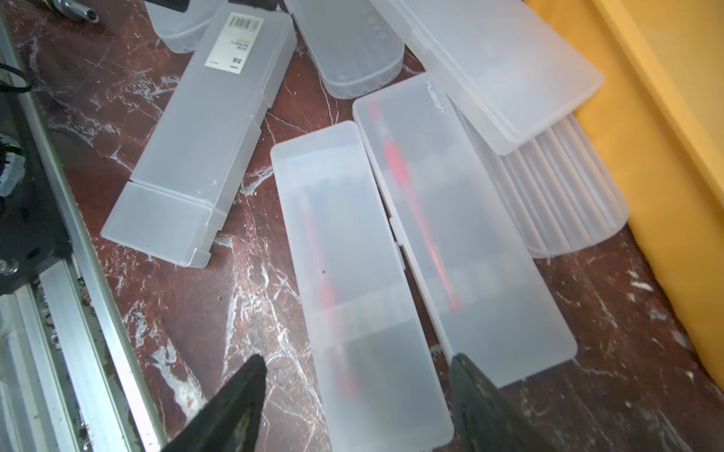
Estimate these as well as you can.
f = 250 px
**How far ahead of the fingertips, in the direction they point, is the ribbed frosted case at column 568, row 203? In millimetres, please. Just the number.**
94

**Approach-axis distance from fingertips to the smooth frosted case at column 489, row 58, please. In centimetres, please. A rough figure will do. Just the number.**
14

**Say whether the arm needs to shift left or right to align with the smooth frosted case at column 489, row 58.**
right

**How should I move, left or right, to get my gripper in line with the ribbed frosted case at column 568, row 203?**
right

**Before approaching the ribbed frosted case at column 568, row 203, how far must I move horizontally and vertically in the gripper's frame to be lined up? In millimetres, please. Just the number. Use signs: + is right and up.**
(139, 23)

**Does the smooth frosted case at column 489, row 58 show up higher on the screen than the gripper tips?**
yes

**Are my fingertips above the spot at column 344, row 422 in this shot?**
yes

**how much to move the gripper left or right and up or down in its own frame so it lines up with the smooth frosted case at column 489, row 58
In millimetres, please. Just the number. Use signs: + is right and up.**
(90, 104)

